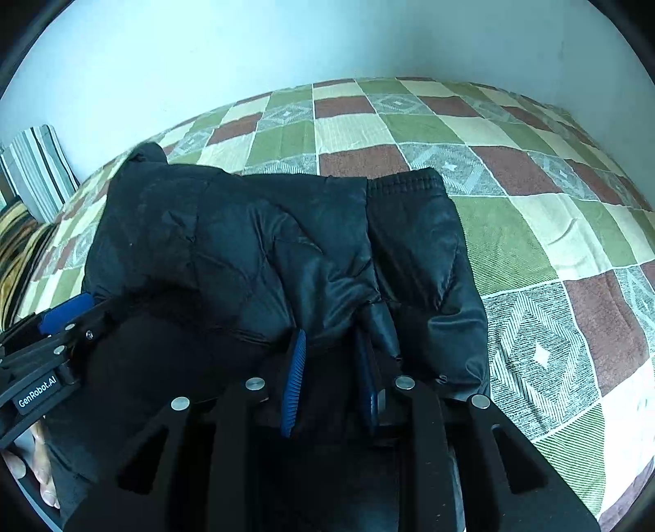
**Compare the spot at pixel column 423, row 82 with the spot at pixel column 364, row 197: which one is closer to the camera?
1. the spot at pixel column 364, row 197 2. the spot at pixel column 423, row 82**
1.

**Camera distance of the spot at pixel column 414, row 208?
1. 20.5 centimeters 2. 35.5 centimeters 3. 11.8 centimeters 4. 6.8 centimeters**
3.

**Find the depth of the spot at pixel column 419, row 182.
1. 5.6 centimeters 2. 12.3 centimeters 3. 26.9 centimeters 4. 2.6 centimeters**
2.

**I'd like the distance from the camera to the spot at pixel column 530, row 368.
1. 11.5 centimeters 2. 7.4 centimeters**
1.

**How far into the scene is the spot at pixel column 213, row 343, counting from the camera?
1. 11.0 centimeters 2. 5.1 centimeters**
1.

